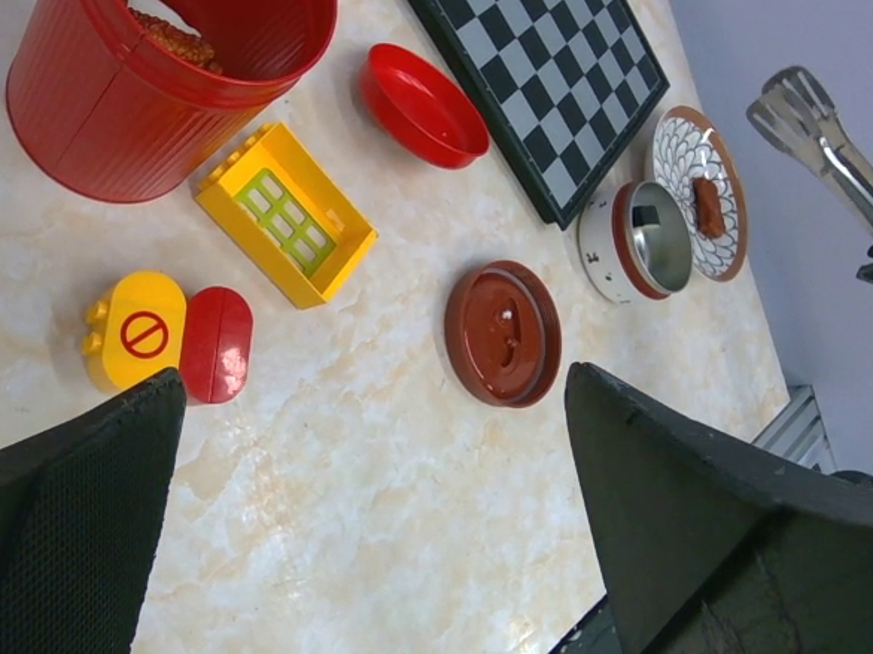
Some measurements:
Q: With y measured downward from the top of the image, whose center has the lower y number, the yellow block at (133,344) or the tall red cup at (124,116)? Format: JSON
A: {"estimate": "the tall red cup"}
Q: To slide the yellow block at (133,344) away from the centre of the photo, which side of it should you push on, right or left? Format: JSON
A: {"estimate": "right"}
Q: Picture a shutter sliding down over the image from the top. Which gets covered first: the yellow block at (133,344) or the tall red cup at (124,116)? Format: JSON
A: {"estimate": "the tall red cup"}
